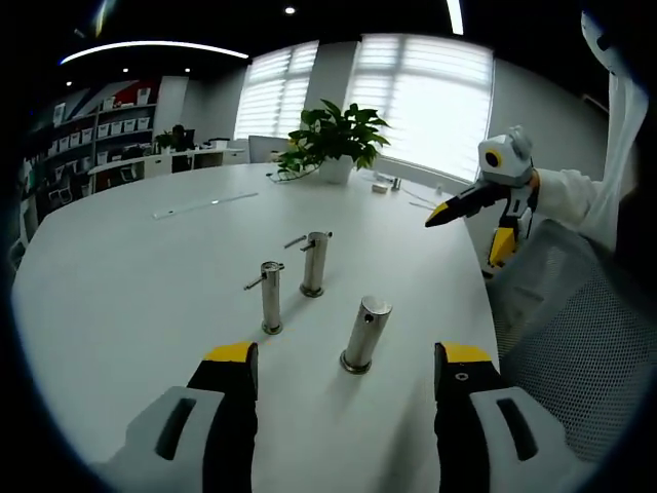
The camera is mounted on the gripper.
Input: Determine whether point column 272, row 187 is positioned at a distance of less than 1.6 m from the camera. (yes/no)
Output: Yes
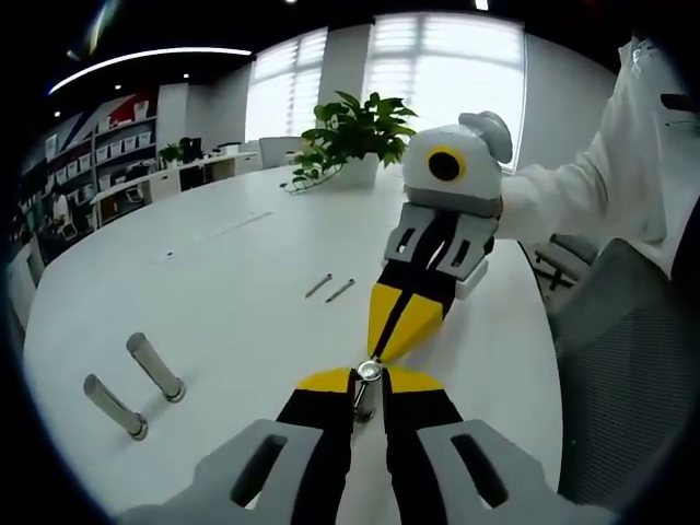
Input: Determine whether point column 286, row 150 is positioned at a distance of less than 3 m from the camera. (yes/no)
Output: Yes
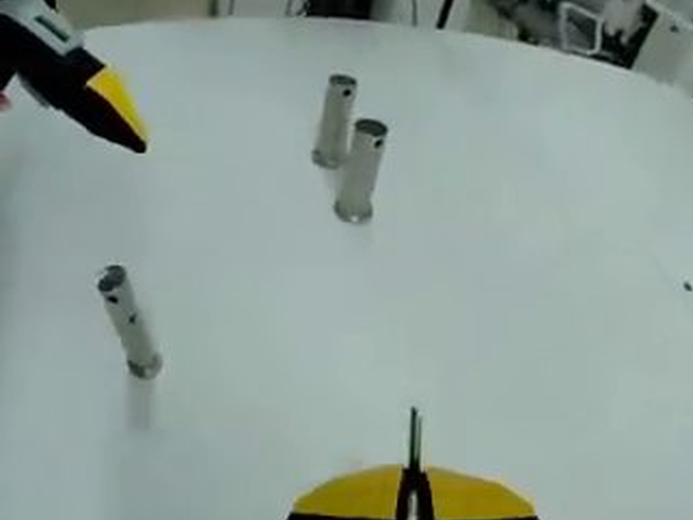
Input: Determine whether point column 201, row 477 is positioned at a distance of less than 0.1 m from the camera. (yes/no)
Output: No
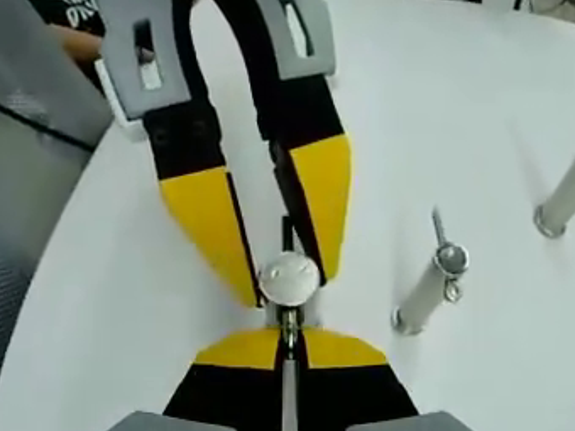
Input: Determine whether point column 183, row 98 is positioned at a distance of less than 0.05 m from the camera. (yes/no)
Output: No
